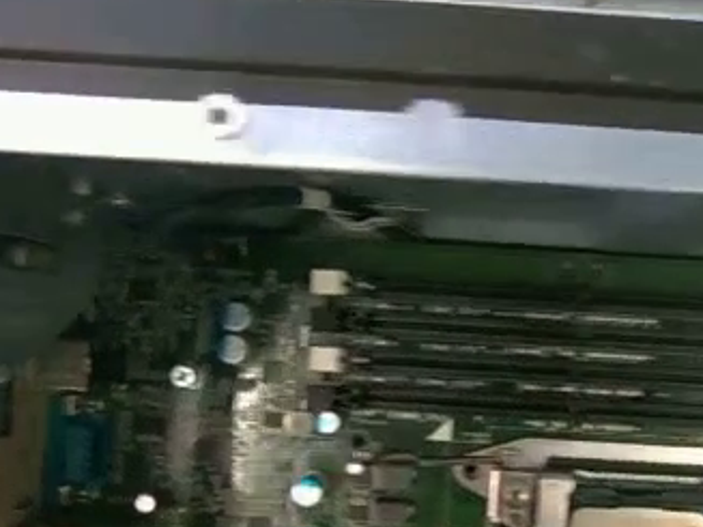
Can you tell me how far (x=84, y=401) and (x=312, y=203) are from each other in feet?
0.311

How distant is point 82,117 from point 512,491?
0.168 meters

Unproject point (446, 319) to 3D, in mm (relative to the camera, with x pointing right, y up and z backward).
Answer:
(27, -16, -237)

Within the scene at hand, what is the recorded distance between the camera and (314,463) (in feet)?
0.786

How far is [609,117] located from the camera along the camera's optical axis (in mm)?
90

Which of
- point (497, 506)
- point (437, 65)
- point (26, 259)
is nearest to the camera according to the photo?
point (437, 65)

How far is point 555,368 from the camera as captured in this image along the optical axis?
23.2 cm

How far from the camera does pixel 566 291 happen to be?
0.766 ft

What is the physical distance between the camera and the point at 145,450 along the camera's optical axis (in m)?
0.245

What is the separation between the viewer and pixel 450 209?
0.215m

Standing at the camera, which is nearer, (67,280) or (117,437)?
(67,280)

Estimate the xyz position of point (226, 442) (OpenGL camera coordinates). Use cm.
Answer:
(-3.4, -5.0, -24.3)

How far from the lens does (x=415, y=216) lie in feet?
0.736

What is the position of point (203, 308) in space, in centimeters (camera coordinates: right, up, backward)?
(-4.1, -1.3, -24.7)

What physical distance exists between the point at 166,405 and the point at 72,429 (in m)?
0.025

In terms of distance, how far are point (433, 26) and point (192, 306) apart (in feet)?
0.551

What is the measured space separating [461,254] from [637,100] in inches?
5.85

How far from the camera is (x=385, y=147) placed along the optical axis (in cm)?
9.3

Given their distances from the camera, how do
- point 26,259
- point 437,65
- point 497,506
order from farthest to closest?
1. point 497,506
2. point 26,259
3. point 437,65

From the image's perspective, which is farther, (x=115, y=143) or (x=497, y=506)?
(x=497, y=506)

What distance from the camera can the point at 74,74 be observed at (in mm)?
98

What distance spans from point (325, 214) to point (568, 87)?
5.15 inches

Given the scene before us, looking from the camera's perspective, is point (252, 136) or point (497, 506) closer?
point (252, 136)
